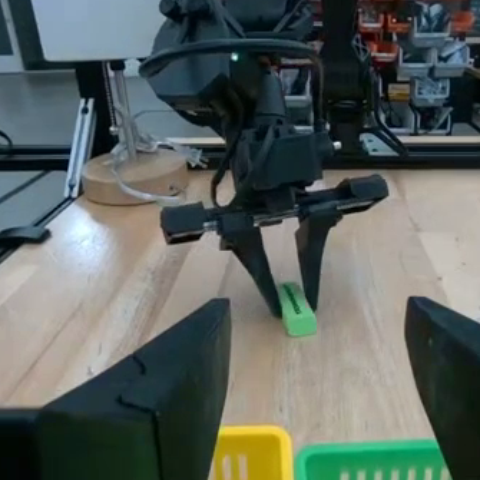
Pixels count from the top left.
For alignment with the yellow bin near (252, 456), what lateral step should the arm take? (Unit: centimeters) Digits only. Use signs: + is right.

-1.9

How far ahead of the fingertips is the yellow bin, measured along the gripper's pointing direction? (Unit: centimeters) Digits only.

5.6

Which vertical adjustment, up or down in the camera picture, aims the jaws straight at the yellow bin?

down

